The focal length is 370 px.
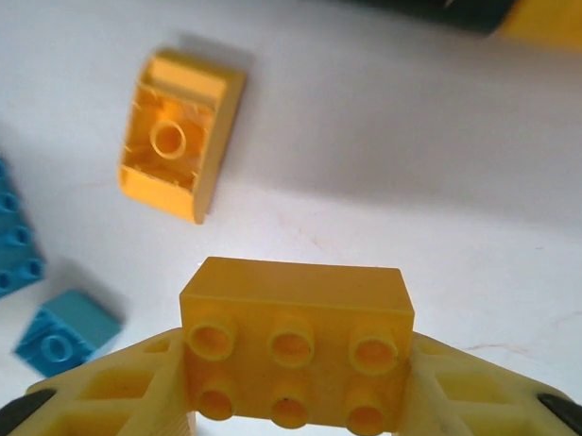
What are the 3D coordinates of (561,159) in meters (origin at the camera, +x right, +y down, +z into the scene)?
(0.098, -0.021, 0.133)

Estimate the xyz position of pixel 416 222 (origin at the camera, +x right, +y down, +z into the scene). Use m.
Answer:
(0.049, 0.002, 0.146)

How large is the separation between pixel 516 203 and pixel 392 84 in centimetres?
6.4

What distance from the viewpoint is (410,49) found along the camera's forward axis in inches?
5.27

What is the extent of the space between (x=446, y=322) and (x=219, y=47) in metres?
0.144

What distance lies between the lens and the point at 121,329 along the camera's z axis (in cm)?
17.9

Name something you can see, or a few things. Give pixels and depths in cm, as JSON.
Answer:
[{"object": "yellow-orange six-stud plastic brick", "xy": [293, 313], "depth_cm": 7.5}]

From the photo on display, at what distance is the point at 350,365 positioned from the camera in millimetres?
76

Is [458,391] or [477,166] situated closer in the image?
[458,391]

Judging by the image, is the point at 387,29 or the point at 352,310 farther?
the point at 387,29

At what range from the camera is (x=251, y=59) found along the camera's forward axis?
144mm

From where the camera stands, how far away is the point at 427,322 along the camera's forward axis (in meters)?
0.154

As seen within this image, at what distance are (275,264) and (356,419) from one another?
1.51 inches

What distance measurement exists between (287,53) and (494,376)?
0.124 metres

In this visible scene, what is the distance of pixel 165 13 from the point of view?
14.6 centimetres

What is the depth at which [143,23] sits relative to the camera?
0.148 meters

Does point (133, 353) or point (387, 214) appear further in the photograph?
point (387, 214)

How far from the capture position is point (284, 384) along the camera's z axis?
0.078m
